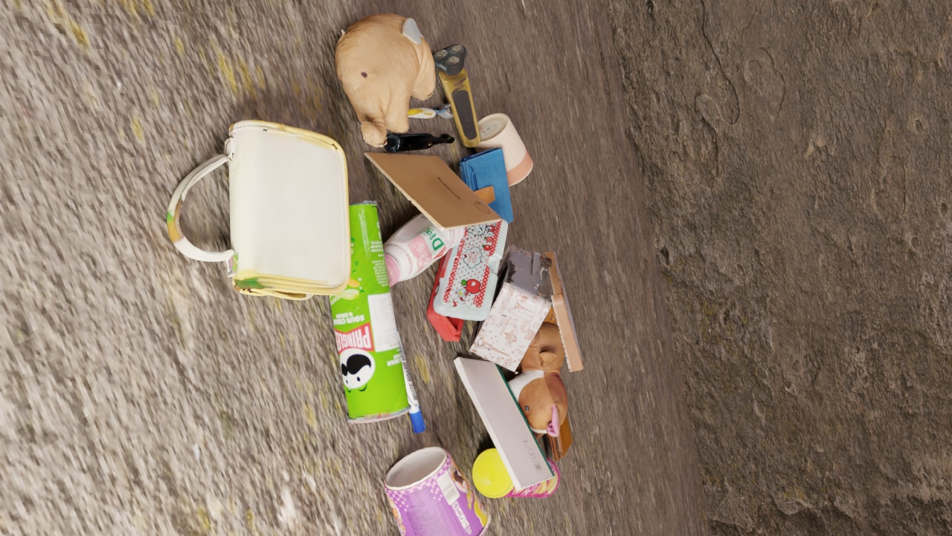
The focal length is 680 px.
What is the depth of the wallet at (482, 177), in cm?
114.2
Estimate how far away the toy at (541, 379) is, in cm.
116.2
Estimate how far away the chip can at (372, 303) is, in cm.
75.6
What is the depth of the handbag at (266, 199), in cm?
64.4
